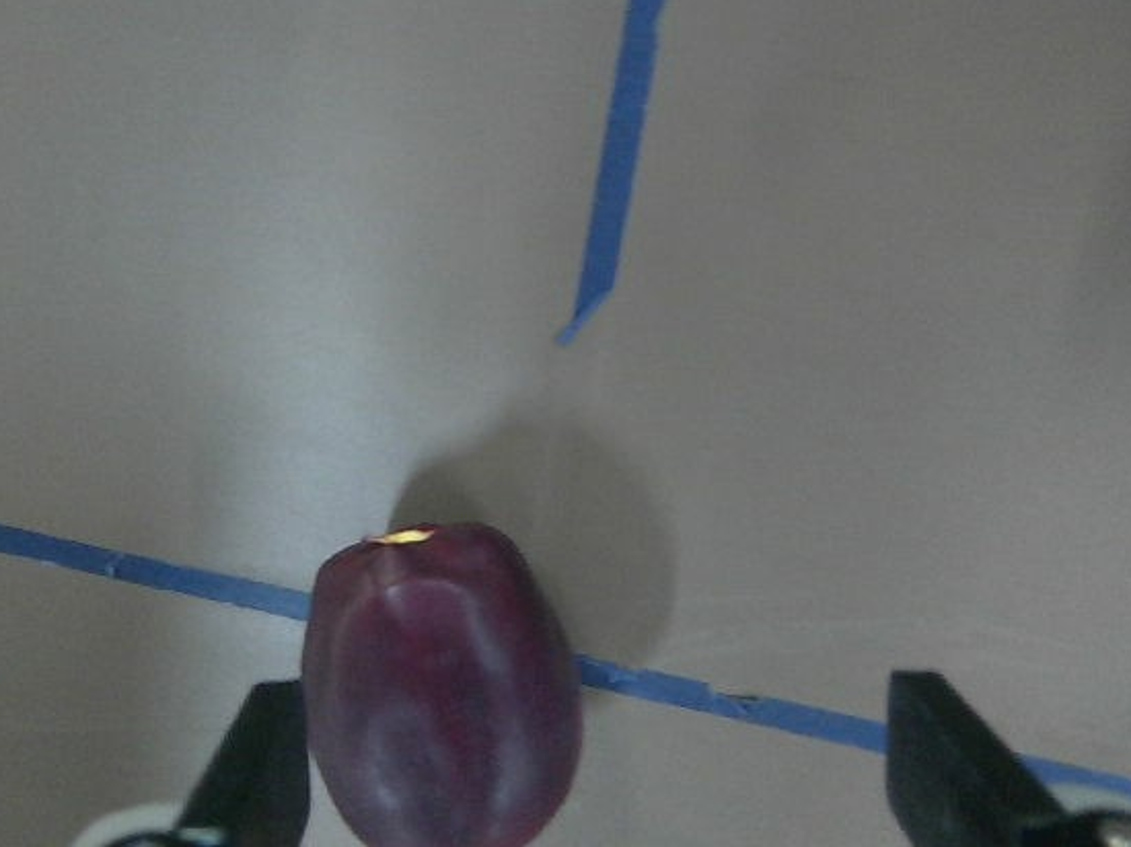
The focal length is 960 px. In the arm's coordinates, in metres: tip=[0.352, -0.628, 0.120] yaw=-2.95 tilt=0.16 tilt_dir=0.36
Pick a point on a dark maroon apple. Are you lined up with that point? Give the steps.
Dark maroon apple: at (436, 660)
Where the gripper would land: (625, 493)
Offset right in the image: about -0.044 m
Offset up in the image: about -0.026 m
Image right, in the arm's axes = (cos(yaw), sin(yaw)) = (cos(-2.95), sin(-2.95)) = (-0.982, -0.190)
Image up, in the arm's axes = (-sin(yaw), cos(yaw)) = (0.190, -0.982)
Move = offset right * image right + offset up * image up = -0.044 * (-0.982, -0.190) + (-0.026) * (0.190, -0.982) = (0.038, 0.034) m
Target = tip + move = (0.352, -0.628) + (0.038, 0.034) = (0.390, -0.594) m
Distance to move = sqrt(0.038^2 + 0.034^2) = 0.051 m
Lined up (within 0.02 m)? 0.051 >= 0.02, so no
